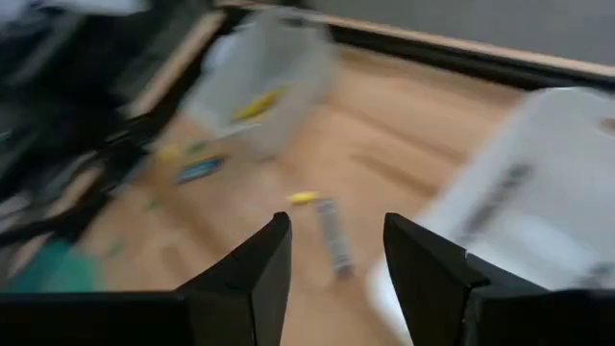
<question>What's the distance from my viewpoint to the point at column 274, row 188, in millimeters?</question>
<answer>404 millimeters.</answer>
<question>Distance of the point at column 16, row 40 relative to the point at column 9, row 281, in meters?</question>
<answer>Looks like 0.602 meters.</answer>
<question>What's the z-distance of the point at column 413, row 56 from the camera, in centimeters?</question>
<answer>37.7 centimeters, roughly.</answer>
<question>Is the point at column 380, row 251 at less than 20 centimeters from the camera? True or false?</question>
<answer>false</answer>
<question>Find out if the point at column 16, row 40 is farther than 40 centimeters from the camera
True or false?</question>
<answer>true</answer>
